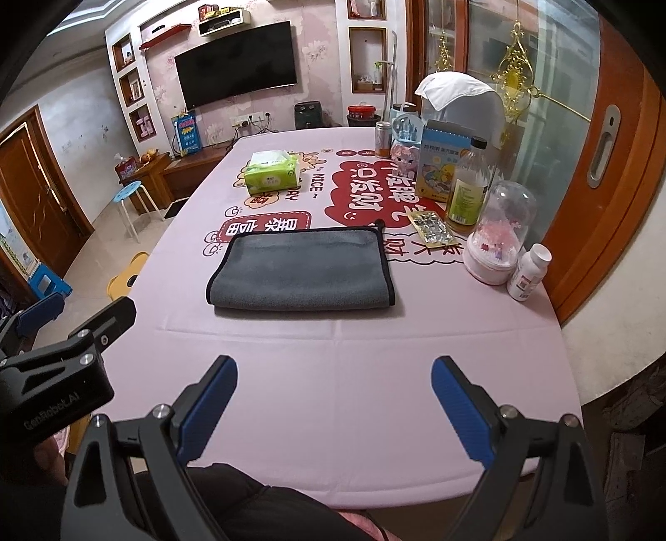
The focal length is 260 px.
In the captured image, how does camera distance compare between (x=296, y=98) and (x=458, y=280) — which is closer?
(x=458, y=280)

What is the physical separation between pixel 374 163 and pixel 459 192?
353 millimetres

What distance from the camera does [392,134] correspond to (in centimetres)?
64.9

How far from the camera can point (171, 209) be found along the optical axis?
6.843 ft

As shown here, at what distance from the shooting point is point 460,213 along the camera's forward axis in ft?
1.470

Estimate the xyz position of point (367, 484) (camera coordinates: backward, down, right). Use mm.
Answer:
(-231, 232, 39)

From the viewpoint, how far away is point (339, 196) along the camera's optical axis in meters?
0.583

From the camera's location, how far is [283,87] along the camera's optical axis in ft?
5.569

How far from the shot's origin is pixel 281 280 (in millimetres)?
412

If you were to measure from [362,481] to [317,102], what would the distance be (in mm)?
2284

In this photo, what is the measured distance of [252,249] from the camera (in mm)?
469

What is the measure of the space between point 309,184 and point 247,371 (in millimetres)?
496

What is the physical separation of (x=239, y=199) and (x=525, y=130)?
2.776 ft

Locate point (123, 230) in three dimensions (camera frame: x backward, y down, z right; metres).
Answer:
(-1.999, -0.606, -2.278)

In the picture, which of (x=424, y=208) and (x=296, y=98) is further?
(x=296, y=98)

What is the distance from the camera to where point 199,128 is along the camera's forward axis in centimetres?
195.6

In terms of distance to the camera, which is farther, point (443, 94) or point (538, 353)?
point (443, 94)
